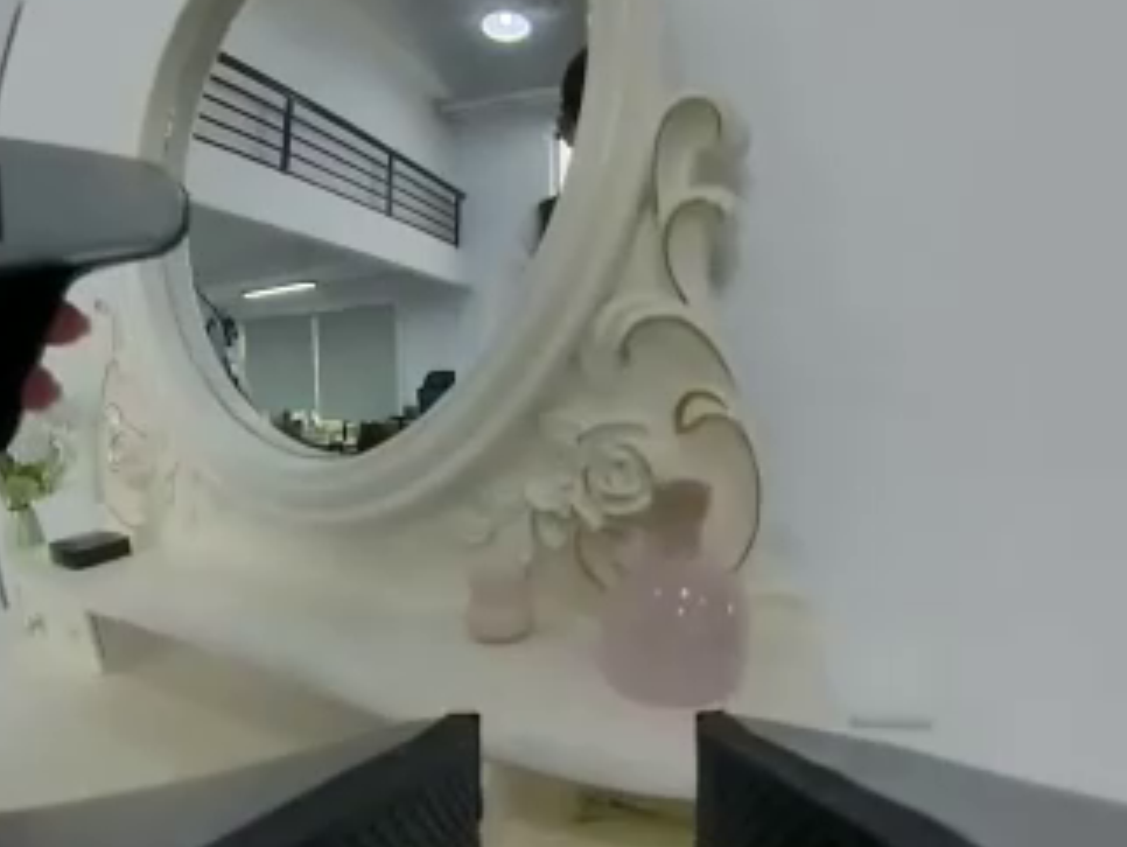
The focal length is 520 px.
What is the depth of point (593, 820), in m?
0.246
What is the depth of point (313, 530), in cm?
38.6
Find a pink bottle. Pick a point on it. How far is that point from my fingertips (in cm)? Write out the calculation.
Where the fingertips would meet: pixel (545, 710), depth ≈ 10.7 cm
Pink bottle: pixel (673, 621), depth ≈ 24.3 cm
Ahead = object depth - fingertip depth = 24.3 - 10.7 = 13.6 cm
Right of the fingertips ≈ 5.3 cm
Down from the fingertips ≈ 2.3 cm
Straight-line distance = sqrt(ahead^2 + right^2 + down^2) = sqrt(13.6^2 + 5.3^2 + 2.3^2) = 14.8 cm
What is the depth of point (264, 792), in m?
0.068
